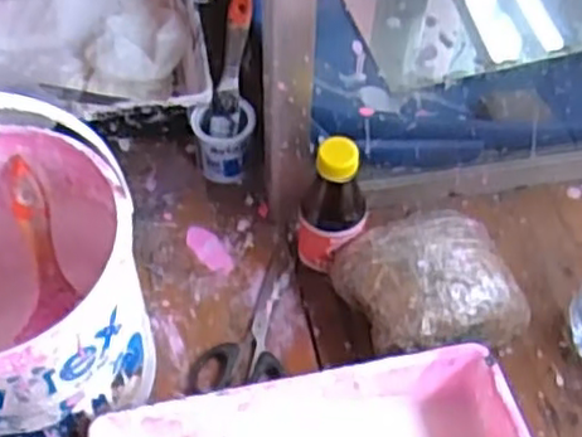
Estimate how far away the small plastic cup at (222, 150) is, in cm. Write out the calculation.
Edge pixels: (239, 98), (239, 182)
Physical size ≈ 7.6 cm
Size in pixels = 182 - 98 = 84 px
Focal length ≈ 820 px
Distance from the camera = focal length * physical size / size in pixels = 820 * 7.6 / 84 = 74.2 cm
